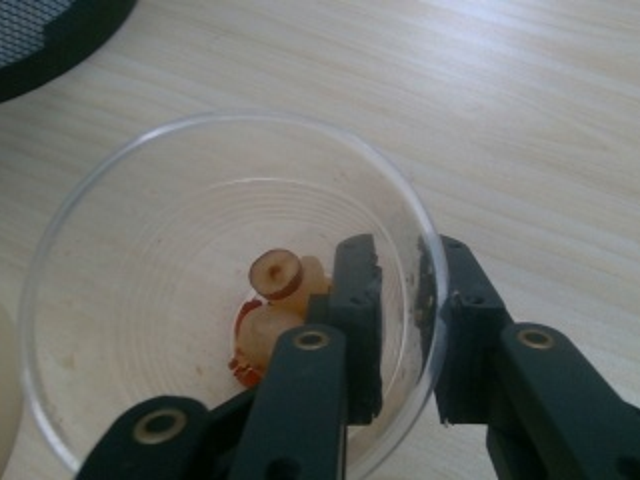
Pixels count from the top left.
distance camera to the point at (425, 141):
19.9 cm
depth to the point at (535, 97):
20.5 cm
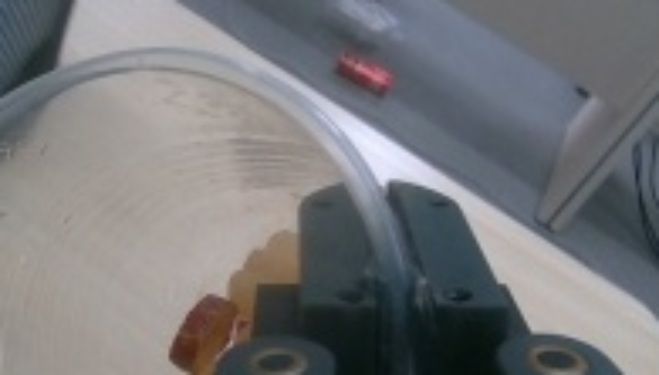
distance camera to the point at (498, 1):
147.9 cm
depth to the point at (576, 228):
173.0 cm
